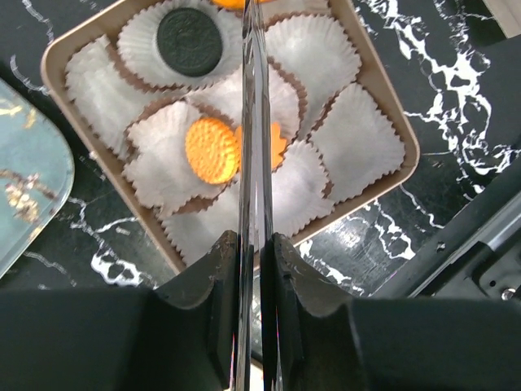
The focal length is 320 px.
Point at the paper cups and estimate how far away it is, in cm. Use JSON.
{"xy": [359, 138], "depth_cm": 24.9}
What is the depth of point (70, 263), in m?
0.261
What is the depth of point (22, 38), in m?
0.229
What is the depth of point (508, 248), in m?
0.286
